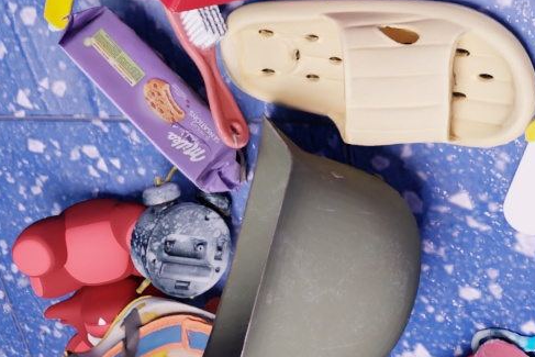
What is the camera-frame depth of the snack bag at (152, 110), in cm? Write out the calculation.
Opposite edges: (71, 16), (240, 185)
True span across the line of sight ≈ 20.9 cm
Span in the image = √((240 − 71)² + (185 − 16)²) = 239 px
Focal length ≈ 1010 px
Distance = focal length × true span ÷ span in the image = 1010 × 20.9 ÷ 239 = 88.3 cm
